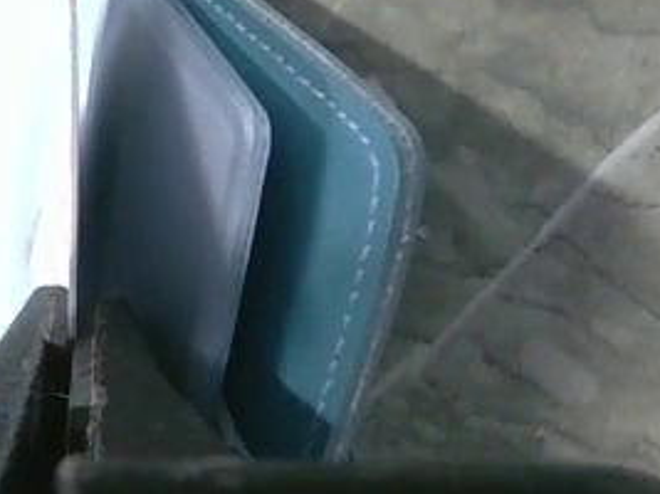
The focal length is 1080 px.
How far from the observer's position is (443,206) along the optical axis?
140mm

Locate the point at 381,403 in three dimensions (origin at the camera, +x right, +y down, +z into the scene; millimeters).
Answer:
(7, 22, 157)

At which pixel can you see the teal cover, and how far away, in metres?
[334, 235], 0.122 metres

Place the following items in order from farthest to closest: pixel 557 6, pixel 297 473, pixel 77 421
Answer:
pixel 557 6 → pixel 77 421 → pixel 297 473

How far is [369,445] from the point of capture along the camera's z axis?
16.1cm

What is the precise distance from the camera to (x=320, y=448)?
13.0 cm

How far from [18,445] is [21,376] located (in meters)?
0.02

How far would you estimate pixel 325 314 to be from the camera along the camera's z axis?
0.12 meters

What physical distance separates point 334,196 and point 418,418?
44 millimetres

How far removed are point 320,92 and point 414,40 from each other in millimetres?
21

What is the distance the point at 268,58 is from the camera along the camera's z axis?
12.7 cm

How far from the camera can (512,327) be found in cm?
13.7

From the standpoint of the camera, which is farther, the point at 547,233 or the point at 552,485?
the point at 547,233

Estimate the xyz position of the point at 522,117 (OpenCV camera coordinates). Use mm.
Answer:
(21, -15, 129)

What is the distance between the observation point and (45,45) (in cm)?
16.3

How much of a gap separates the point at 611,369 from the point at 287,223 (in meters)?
0.04

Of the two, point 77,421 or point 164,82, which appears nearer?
point 77,421

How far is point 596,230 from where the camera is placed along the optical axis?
126mm
